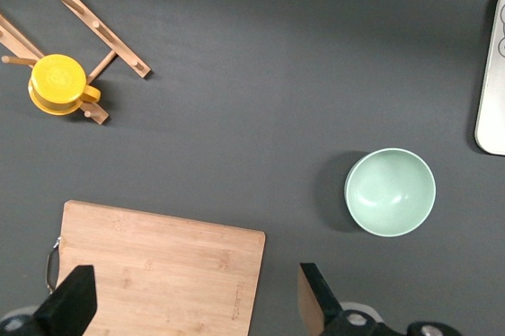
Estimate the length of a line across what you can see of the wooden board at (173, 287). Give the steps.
Real size ≈ 32.6 cm
Edge pixels: (60, 269), (253, 301)
Size in the image = √((253 − 60)² + (301 − 269)²) = 196 px
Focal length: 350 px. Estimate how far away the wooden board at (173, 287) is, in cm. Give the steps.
Depth = focal length × real size ÷ size in the image = 350 × 32.6 ÷ 196 = 58.2 cm
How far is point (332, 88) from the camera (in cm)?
56.3
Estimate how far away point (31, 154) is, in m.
0.573
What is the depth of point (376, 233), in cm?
52.6
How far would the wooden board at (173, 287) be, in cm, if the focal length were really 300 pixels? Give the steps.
Depth = focal length × real size ÷ size in the image = 300 × 32.6 ÷ 196 = 49.9 cm
